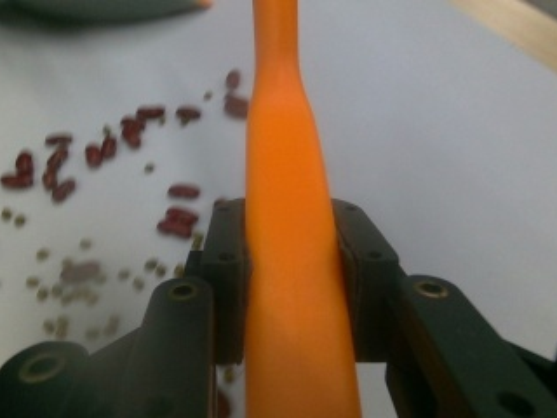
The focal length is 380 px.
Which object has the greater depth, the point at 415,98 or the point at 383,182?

The point at 415,98

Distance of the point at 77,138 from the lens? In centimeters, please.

Approx. 20.9 centimeters

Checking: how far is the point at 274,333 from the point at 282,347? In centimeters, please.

Approx. 0.3 centimeters

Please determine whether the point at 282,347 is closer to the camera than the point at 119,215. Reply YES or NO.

YES

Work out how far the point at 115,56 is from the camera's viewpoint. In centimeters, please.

Approx. 25.2 centimeters

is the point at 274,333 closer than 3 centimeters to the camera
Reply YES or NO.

NO

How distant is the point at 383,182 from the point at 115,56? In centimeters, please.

Approx. 19.6 centimeters

